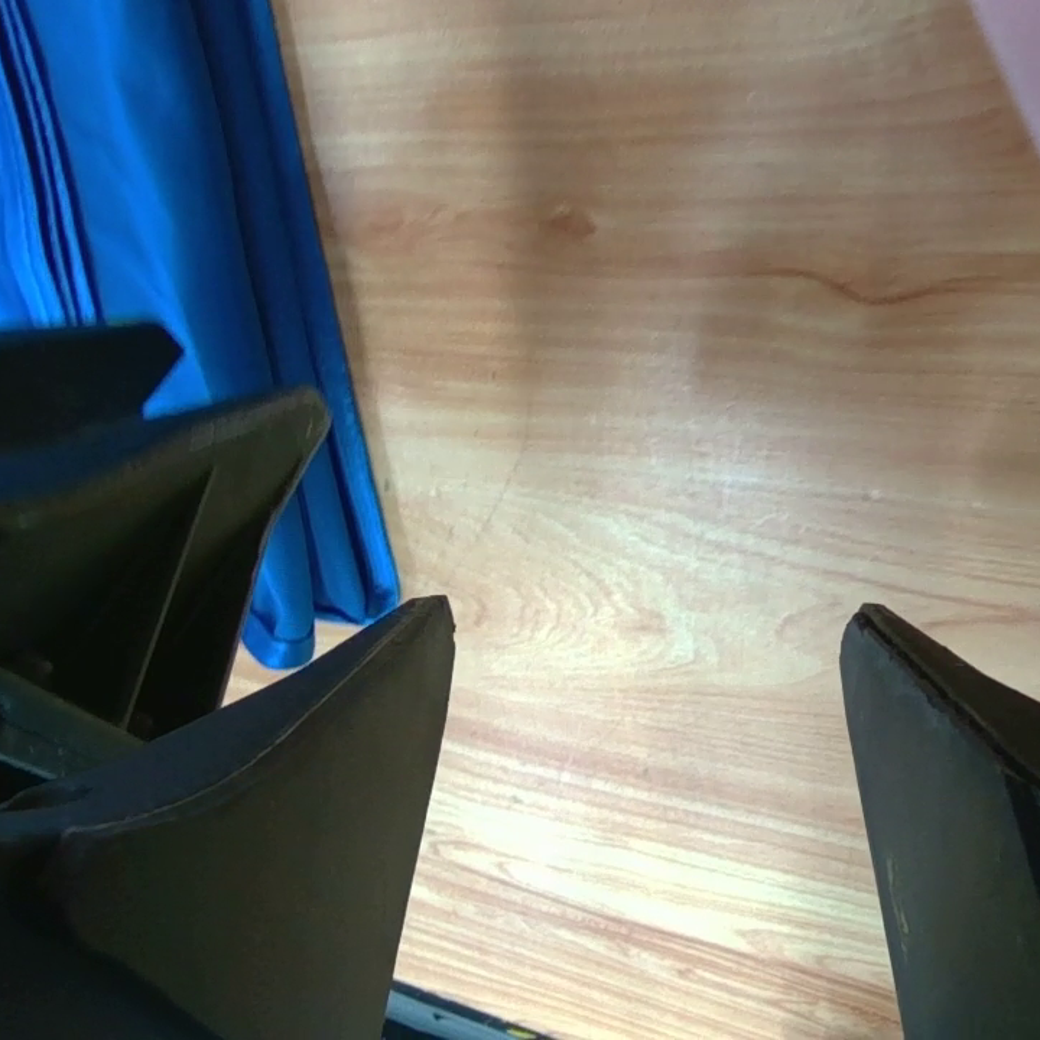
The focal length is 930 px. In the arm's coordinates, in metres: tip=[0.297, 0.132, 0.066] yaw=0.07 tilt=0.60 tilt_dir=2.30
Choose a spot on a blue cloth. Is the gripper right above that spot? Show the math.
Blue cloth: pixel (44, 142)
Where the gripper would land: (743, 503)
Gap right in the image ≈ -0.177 m
Gap up in the image ≈ 0.071 m
Image right, in the arm's axes = (cos(yaw), sin(yaw)) = (cos(0.07), sin(0.07)) = (0.998, 0.070)
Image up, in the arm's axes = (-sin(yaw), cos(yaw)) = (-0.070, 0.998)
Move = gap right × image right + gap up × image up = -0.177 × (0.998, 0.070) + 0.071 × (-0.070, 0.998) = (-0.182, 0.058) m
New position = tip + move = (0.297, 0.132) + (-0.182, 0.058) = (0.115, 0.190) m
Distance to move = √((-0.182)² + 0.058²) = 0.191 m
Lined up (within 0.02 m)? 0.191 ≥ 0.02, so no
